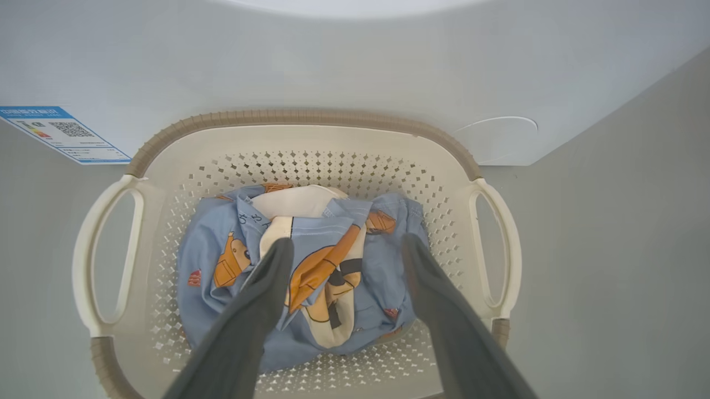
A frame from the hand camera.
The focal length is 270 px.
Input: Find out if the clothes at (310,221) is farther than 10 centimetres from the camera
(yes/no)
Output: yes
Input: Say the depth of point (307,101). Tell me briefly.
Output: I'd estimate 22.3 centimetres.
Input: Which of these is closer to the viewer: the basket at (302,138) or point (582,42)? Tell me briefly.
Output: Point (582,42) is the nearer one.
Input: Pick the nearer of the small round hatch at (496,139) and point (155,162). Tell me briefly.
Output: Point (155,162) is nearer.
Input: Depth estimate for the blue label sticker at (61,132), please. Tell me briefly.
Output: Estimated at 23.7 centimetres.
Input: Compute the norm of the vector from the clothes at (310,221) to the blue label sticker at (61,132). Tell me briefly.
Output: Just about 24.0 centimetres.
